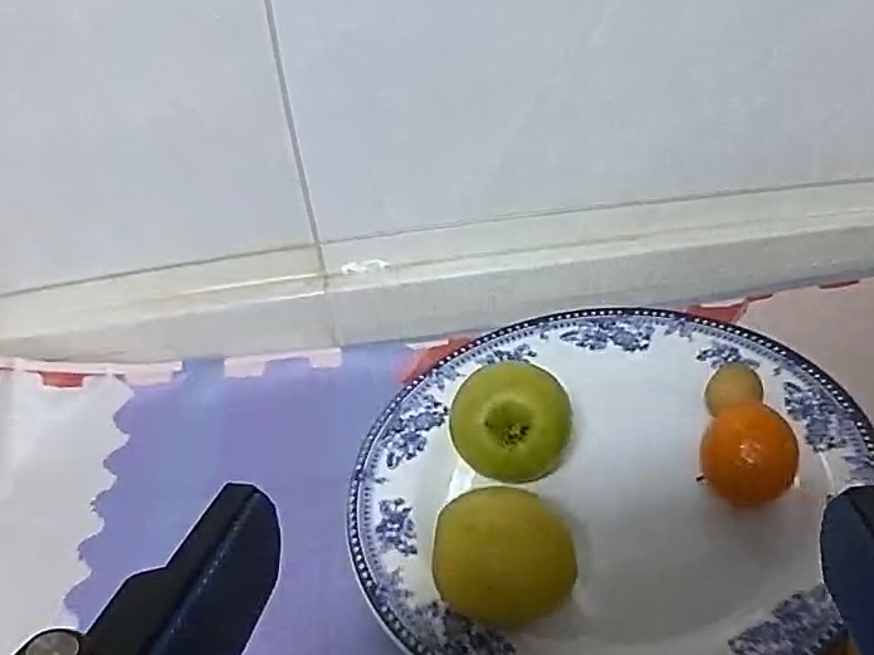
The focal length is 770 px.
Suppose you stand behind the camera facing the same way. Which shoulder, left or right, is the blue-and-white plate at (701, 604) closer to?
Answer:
Right
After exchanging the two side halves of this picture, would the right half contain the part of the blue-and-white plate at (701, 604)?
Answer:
No
